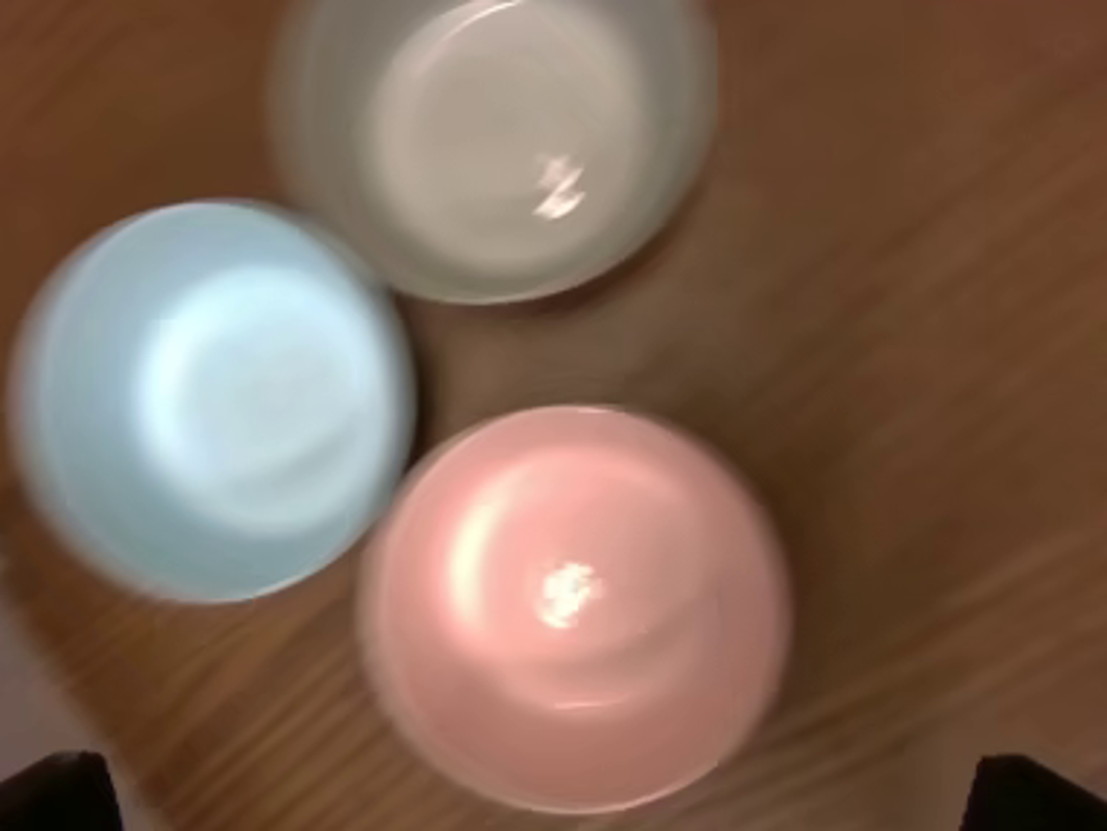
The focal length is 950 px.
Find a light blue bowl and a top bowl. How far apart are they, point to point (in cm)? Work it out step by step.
Light blue bowl: pixel (213, 396), depth ≈ 34.3 cm
Top bowl: pixel (495, 68), depth ≈ 32.4 cm
Gap in the image plane ≈ 15.2 cm
Depth gap = 34.3 - 32.4 = 1.9 cm
Straight-line distance = √(gap in the image plane² + depth gap²) = √(15.2² + 1.9²) = 15.3 cm
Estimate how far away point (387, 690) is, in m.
0.34
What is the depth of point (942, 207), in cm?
30.6
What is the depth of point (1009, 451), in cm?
30.6
